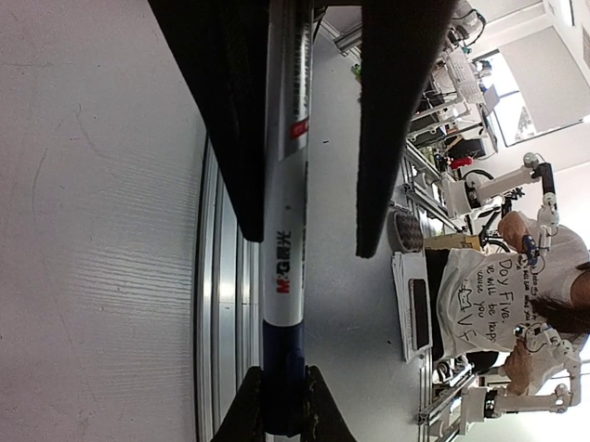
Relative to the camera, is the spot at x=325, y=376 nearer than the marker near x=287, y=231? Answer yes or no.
no

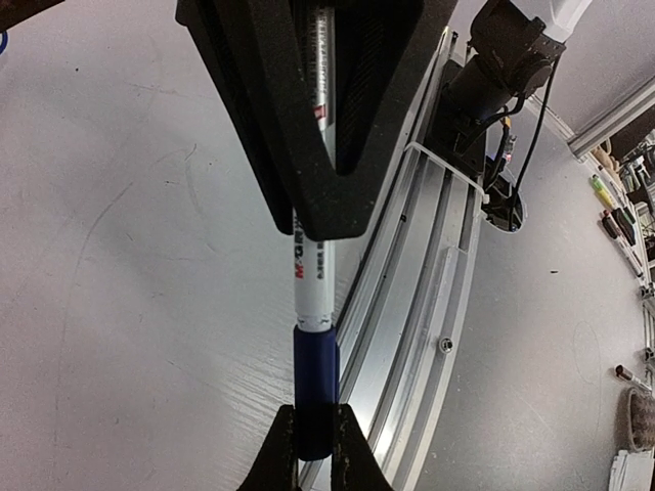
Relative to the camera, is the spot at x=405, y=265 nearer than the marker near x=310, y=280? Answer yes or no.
no

